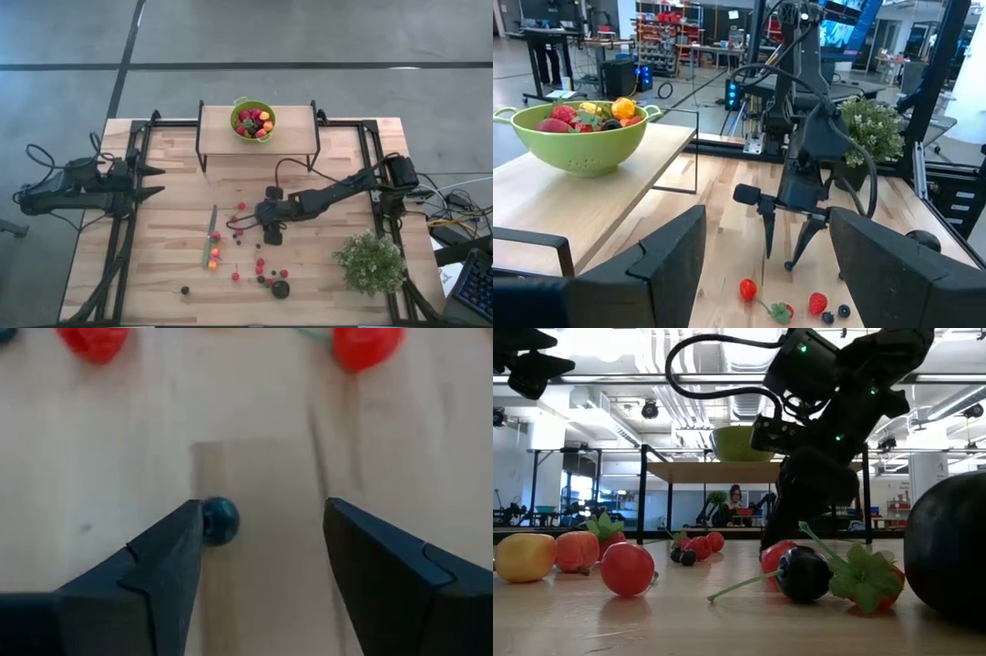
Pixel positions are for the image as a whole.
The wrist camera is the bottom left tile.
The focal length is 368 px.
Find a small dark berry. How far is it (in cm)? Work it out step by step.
Position in the image: (220, 521)
Edge pixels: (220, 497), (222, 544)
Apparent span = √((222 - 220)² + (544 - 497)²) = 47 px
Physical span ≈ 1.5 cm
Depth = focal length × physical span / apparent span = 368 × 1.5 / 47 = 11.7 cm
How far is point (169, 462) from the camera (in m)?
0.123
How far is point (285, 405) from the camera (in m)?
0.133
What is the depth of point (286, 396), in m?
0.134
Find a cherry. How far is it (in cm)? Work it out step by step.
Position in the image: (368, 334)
Edge pixels: (333, 335), (403, 335)
Apparent span = 403 - 333 = 70 px
Physical span ≈ 2.4 cm
Depth = focal length × physical span / apparent span = 368 × 2.4 / 70 = 12.6 cm
